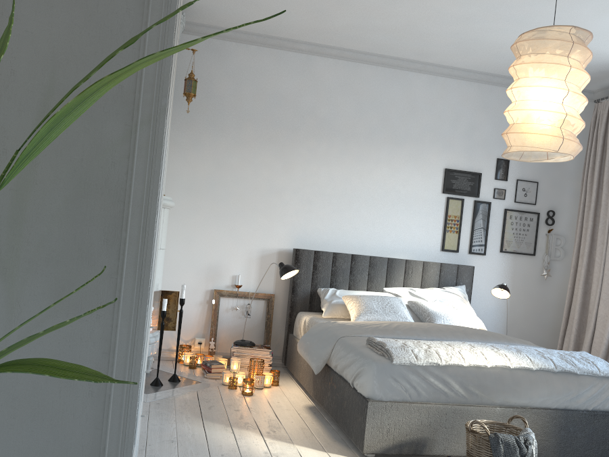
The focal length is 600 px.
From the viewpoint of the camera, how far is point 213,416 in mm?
3605

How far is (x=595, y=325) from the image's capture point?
5204 mm

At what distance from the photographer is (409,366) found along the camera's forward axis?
3.19 metres

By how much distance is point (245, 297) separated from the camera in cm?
515

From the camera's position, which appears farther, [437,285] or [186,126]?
[437,285]

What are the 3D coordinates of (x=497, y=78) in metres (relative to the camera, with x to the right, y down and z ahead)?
(1.77, -1.38, 5.62)

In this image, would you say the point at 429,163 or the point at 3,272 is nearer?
the point at 3,272

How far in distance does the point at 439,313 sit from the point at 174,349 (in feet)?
7.28

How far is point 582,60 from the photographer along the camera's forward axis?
2587 millimetres

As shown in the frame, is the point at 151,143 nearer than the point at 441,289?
Yes

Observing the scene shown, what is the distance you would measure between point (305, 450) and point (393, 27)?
319 centimetres

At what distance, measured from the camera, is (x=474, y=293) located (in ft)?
18.6

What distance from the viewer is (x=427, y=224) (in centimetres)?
556

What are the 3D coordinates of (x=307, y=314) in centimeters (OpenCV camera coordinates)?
(2, 70, 488)

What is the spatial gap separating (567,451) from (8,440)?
3.09m

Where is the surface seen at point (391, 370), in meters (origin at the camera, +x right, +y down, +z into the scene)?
(0.46, 0.75, 3.17)

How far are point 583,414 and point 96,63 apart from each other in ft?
10.6

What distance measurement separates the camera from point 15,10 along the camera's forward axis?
1312 mm

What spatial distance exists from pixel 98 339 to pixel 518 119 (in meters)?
2.02

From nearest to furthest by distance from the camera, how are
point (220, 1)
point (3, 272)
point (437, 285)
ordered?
point (3, 272)
point (220, 1)
point (437, 285)

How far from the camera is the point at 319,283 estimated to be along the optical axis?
516 centimetres

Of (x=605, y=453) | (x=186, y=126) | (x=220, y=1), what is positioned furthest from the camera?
(x=186, y=126)

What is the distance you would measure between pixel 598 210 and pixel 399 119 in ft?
6.40
